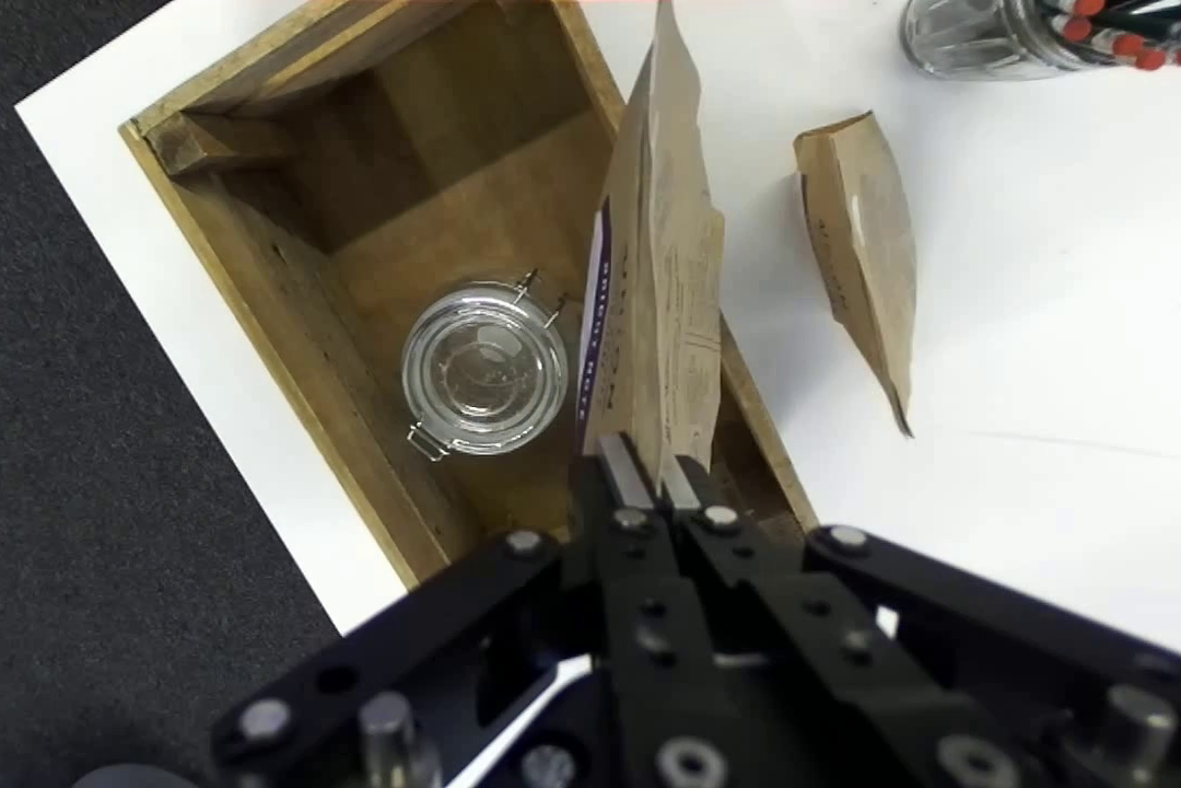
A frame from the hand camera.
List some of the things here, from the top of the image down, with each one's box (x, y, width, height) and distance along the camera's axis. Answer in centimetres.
1. wooden box: [122, 0, 689, 586]; 48.9 cm
2. clear glass jar: [901, 0, 207, 81]; 36.5 cm
3. red-tipped pen: [1083, 28, 63, 29]; 26.6 cm
4. clear glass jar: [401, 271, 168, 191]; 41.6 cm

